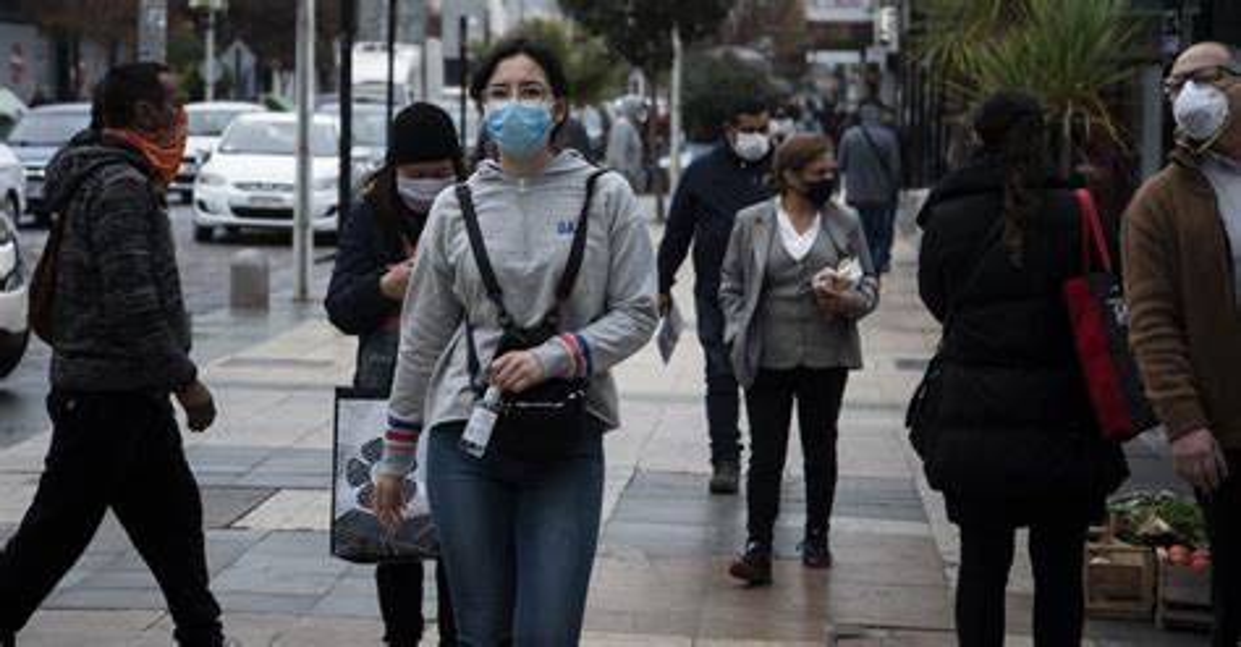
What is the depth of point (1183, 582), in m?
7.41
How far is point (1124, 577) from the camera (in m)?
7.58
